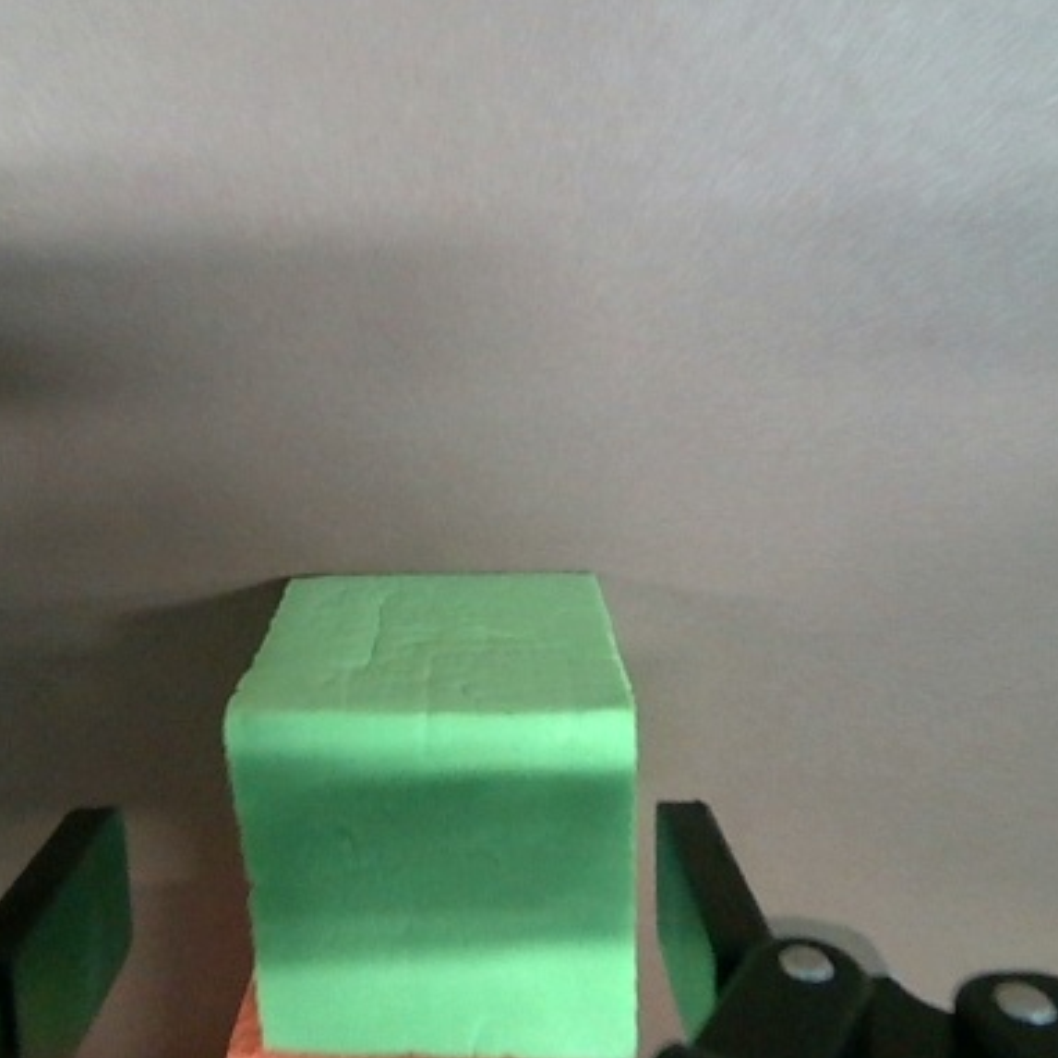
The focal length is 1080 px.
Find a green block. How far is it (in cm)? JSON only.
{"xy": [430, 729], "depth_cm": 14.9}
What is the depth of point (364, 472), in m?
0.203
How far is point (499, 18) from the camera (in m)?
0.184
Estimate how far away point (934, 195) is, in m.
0.189
